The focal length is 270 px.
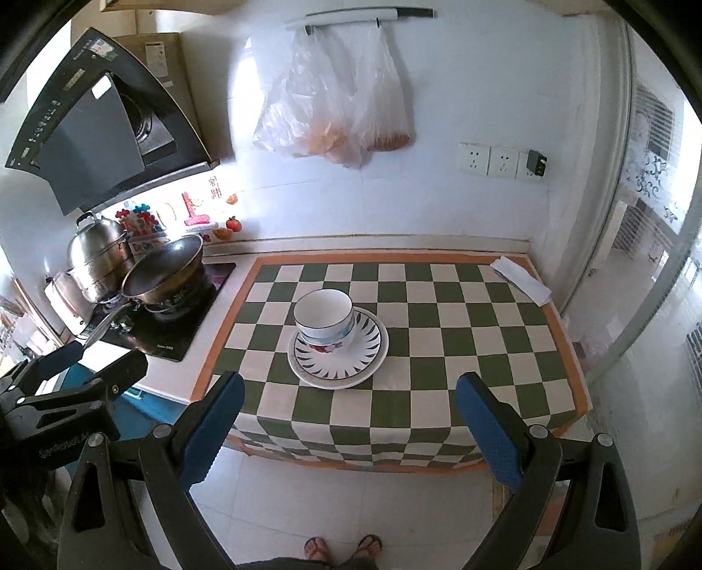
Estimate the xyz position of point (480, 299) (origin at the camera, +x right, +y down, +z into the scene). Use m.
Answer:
(0.332, 0.006, 0.637)

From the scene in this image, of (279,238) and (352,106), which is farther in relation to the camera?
(279,238)

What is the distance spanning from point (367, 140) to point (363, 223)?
0.292 m

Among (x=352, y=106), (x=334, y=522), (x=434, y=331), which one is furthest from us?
(x=334, y=522)

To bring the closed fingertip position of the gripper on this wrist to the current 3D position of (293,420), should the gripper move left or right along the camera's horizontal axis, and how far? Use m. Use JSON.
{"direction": "left", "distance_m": 0.108}

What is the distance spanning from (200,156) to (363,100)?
0.450 metres

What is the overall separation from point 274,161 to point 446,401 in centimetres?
74.2

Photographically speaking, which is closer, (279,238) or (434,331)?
(434,331)

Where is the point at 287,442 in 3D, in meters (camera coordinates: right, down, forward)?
(-0.140, 0.323, 0.534)

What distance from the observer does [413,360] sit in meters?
0.543

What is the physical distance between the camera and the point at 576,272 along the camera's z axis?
1.933 feet

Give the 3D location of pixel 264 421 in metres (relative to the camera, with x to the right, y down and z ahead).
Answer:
(-0.171, 0.248, 0.483)

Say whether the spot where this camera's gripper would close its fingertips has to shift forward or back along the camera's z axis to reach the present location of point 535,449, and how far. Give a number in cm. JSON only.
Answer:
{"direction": "back", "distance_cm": 7.0}

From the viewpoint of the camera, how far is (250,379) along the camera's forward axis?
21.36 inches

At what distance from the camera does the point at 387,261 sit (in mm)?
779

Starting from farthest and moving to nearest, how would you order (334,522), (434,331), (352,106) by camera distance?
(334,522), (434,331), (352,106)

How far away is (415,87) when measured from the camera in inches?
19.56

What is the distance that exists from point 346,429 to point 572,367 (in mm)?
529

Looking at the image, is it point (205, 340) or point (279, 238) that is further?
point (279, 238)

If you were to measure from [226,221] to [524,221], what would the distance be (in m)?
0.994

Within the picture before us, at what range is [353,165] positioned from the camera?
2.098 feet

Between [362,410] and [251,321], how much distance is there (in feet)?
1.206

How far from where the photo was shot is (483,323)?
0.585m

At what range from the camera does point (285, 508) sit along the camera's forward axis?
0.915 meters

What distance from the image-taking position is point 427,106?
1.734 ft

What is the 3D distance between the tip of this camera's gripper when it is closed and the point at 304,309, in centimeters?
39.6

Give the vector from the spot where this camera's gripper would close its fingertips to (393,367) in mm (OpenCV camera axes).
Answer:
(87, 106, 407)
